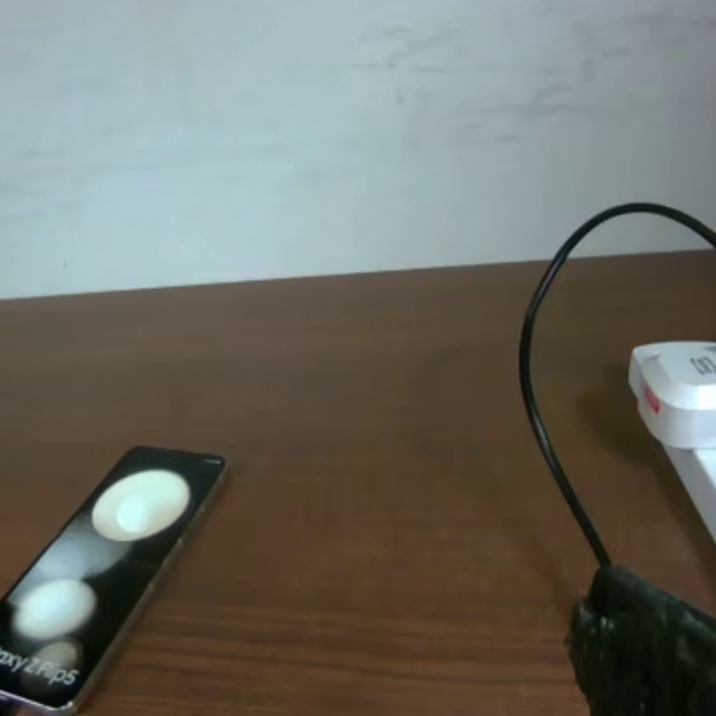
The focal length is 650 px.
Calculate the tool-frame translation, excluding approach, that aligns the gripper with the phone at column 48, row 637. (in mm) 107 mm left and 170 mm down
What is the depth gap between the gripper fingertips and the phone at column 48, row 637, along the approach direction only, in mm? 144 mm
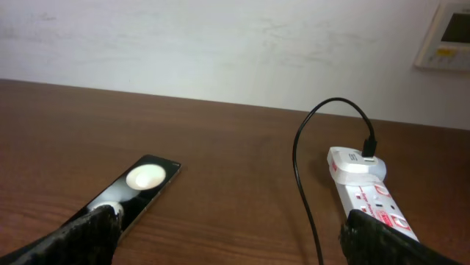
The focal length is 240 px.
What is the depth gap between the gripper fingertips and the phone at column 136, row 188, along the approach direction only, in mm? 198 mm
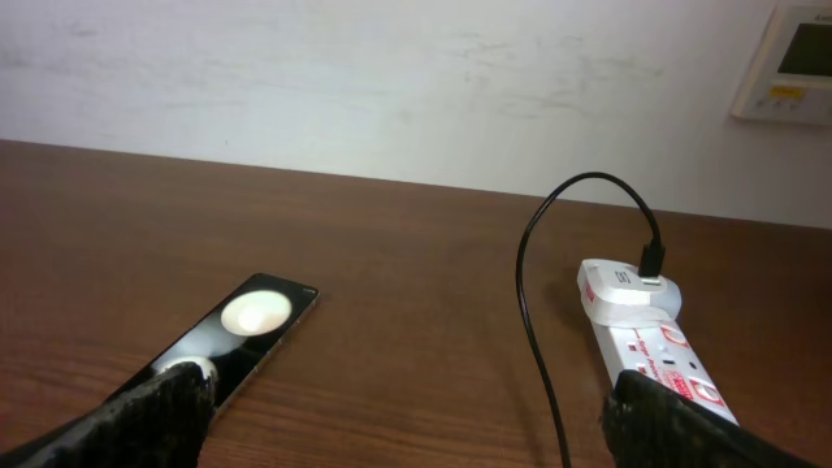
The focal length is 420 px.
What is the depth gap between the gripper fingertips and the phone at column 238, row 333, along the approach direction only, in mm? 196 mm
